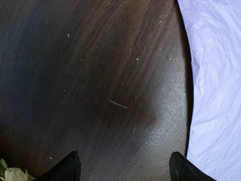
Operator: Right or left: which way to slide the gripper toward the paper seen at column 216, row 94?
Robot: right
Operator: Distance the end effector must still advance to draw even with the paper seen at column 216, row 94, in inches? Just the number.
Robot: 1.6
